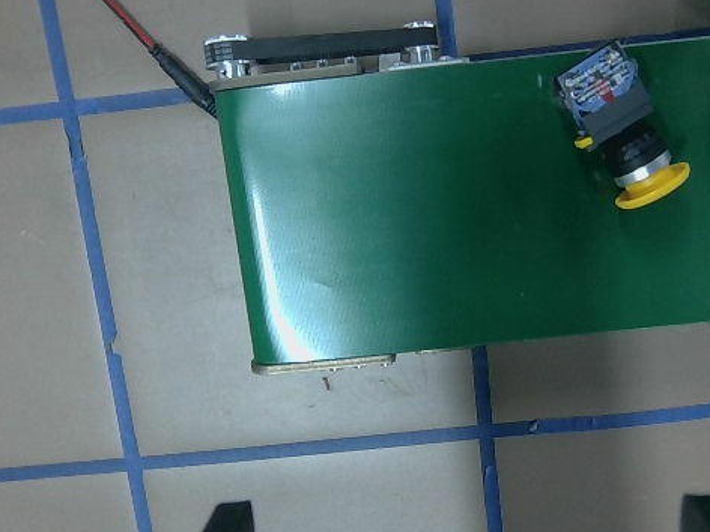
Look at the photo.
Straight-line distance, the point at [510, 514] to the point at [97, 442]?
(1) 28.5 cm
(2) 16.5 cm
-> 1
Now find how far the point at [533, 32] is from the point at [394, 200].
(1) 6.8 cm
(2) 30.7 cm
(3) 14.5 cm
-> 3
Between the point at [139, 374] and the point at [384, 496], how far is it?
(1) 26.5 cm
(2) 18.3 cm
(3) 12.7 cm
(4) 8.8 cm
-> 2
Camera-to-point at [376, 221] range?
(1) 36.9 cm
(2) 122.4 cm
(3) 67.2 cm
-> 1
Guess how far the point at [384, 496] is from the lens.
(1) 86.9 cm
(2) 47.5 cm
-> 2
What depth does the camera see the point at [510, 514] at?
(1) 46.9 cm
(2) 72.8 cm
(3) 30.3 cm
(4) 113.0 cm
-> 1
